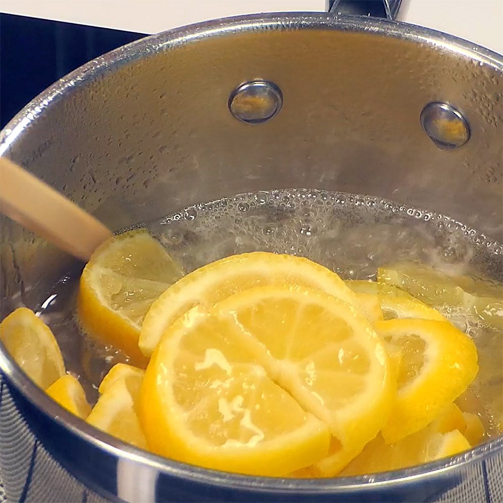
Q: Before I do anything, I need to know how wide the round lemon slice located at column 266, row 382 is. Give it in cm. Round it. Number only.
A: 6
Q: What's the distance to the round lemon slice located at column 266, row 382 from the camera position (cm)? Round it. Number only.
A: 24
Q: What's the depth to the metal rivet located at column 255, row 101 (cm)? Round it. Number only.
A: 31
